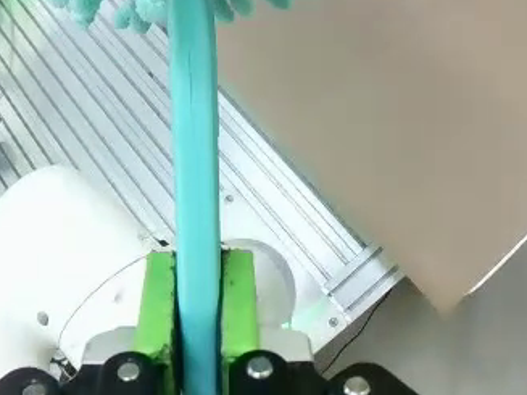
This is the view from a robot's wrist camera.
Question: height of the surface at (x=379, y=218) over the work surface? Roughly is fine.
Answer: 0 mm

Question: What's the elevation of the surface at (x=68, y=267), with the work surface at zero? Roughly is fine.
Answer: 245 mm

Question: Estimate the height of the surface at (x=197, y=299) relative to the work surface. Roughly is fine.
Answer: 487 mm

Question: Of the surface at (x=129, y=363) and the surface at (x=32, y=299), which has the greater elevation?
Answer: the surface at (x=129, y=363)

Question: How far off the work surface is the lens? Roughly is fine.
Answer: 602 mm

